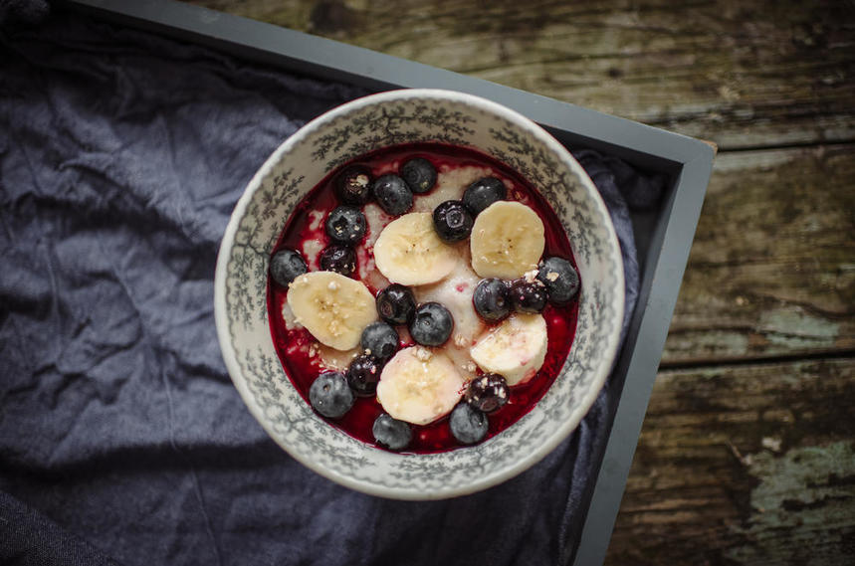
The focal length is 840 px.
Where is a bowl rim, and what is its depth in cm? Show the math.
Pixel: (480, 479)
Edge pixels: (304, 124), (528, 468)
Span in the image = √((528 - 304)² + (468 - 124)²) = 411 px
True span ≈ 15.2 cm
Depth = focal length · true span / span in the image = 840 · 15.2 / 411 = 31.1 cm
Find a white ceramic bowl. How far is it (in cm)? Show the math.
Pixel: (311, 170)
Edge pixels: (337, 480), (490, 101)
Span in the image = √((490 - 337)² + (480 - 101)²) = 409 px
True span ≈ 15.6 cm
Depth = focal length · true span / span in the image = 840 · 15.6 / 409 = 32.0 cm
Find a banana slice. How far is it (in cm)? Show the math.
Pixel: (331, 307)
Edge pixels: (291, 283), (364, 326)
Span in the image = √((364 - 291)² + (326 - 283)²) = 85 px
True span ≈ 3.4 cm
Depth = focal length · true span / span in the image = 840 · 3.4 / 85 = 33.6 cm
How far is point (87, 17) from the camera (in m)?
0.381
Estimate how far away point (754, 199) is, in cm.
40.3
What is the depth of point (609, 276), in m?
0.311
